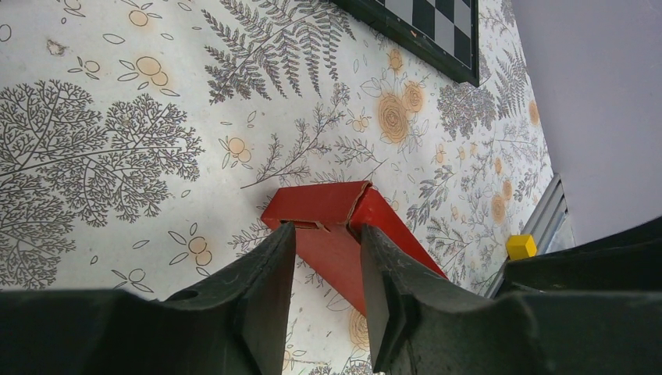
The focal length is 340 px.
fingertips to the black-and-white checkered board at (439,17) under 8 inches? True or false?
false
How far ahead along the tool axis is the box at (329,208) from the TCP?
0.6 inches
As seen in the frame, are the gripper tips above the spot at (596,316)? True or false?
true
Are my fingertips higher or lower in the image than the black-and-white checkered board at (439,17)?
lower
